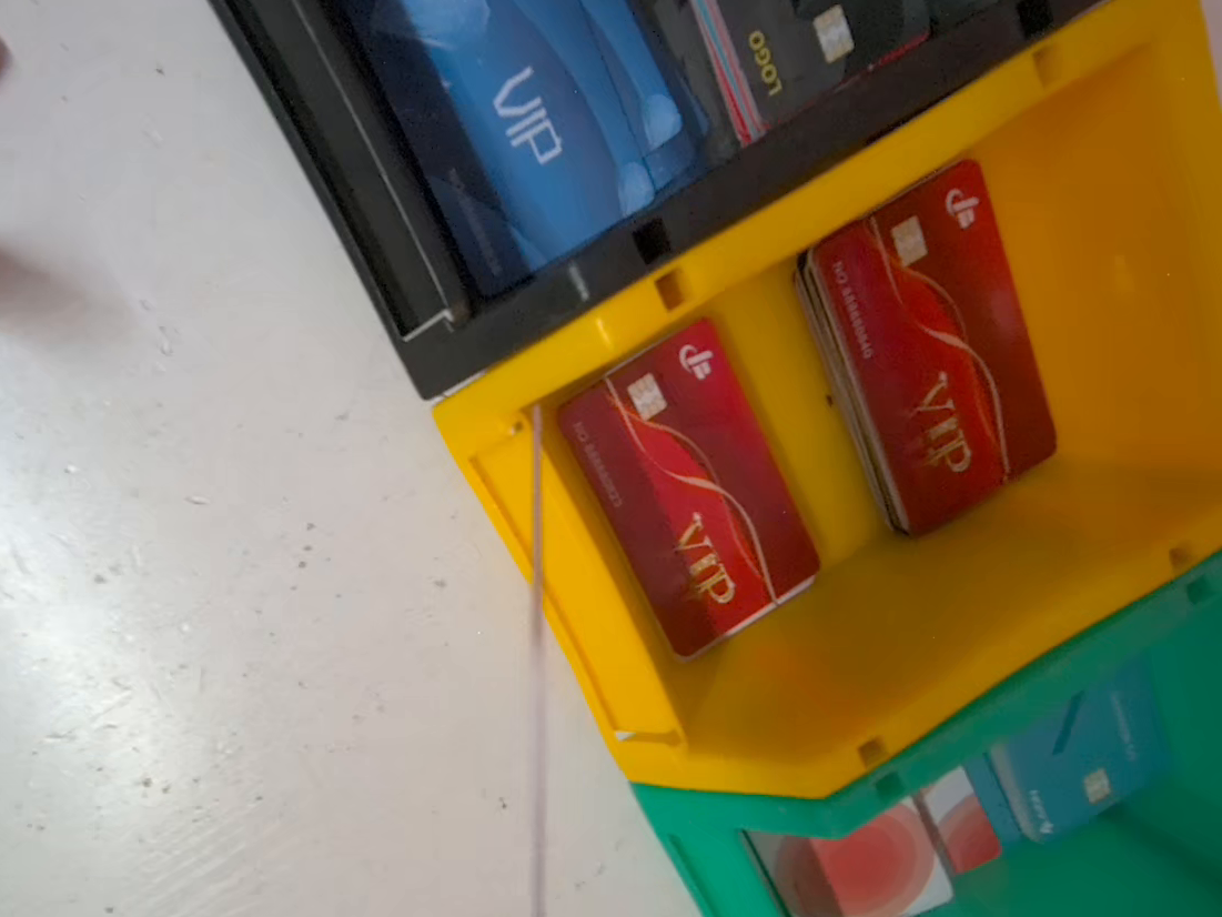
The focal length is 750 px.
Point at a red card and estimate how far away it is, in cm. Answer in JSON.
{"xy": [911, 276], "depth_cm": 21.5}
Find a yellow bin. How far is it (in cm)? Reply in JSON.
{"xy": [1089, 129], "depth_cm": 17.7}
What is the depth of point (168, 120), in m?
0.202
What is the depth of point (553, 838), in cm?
26.5
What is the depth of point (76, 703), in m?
0.233
